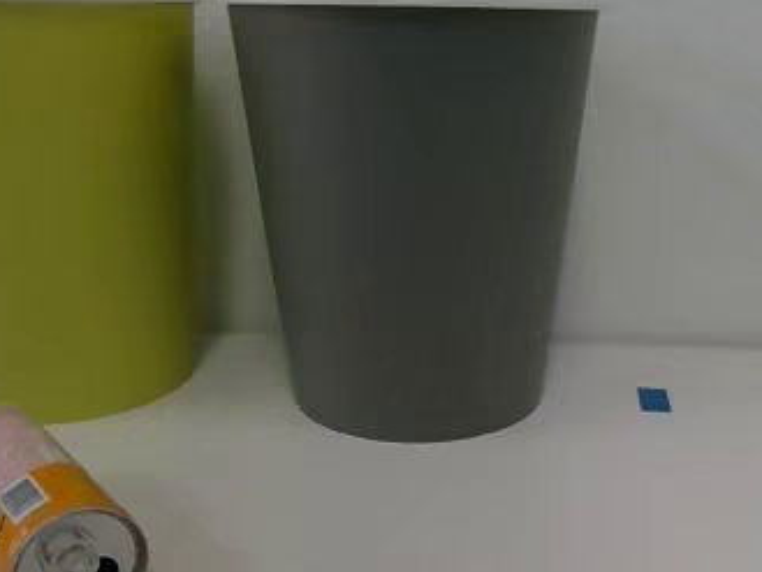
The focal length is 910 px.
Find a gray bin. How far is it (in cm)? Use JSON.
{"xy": [413, 207], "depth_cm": 44.9}
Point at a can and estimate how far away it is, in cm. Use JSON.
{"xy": [49, 540], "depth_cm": 33.5}
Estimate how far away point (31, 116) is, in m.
0.445
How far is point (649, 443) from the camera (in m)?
0.519
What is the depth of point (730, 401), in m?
0.580
